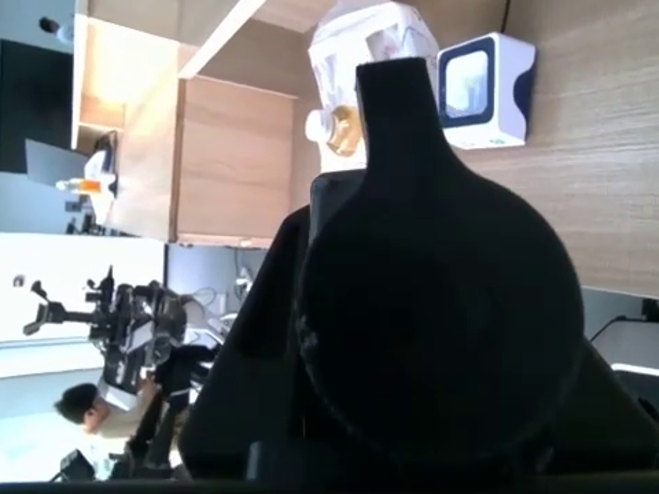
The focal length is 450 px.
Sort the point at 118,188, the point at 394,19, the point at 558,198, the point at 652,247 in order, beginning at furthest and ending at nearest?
1. the point at 118,188
2. the point at 394,19
3. the point at 558,198
4. the point at 652,247

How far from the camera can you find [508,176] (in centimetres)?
50.9

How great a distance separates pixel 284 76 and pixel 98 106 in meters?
1.005

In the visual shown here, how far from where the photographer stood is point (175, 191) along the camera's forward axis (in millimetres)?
911

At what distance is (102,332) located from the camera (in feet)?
5.956

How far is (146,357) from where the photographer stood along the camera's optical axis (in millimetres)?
1827

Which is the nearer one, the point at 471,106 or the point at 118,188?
the point at 471,106

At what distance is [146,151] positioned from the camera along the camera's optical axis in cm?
119.3

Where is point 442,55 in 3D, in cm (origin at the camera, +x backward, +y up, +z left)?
(-52.8, 22.8, -13.5)

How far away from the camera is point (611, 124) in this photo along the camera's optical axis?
41.0cm

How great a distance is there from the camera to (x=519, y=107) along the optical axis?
482 mm

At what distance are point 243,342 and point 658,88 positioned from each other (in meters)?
0.449

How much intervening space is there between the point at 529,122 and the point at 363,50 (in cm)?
31.1

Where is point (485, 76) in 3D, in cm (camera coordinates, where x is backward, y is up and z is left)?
(-47.6, 18.4, -16.8)

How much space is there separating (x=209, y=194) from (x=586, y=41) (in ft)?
2.374

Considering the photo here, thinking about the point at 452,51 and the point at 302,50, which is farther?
the point at 302,50

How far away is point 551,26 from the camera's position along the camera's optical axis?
1.549ft

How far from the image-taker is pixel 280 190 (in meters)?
1.021

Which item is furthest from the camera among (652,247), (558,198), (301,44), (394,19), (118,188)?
(118,188)

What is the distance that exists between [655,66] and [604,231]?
5.88 inches

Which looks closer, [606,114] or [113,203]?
[606,114]

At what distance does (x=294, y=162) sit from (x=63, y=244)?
4.280 metres

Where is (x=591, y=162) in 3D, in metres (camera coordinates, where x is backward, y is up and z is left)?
(-0.425, 0.082, -0.254)
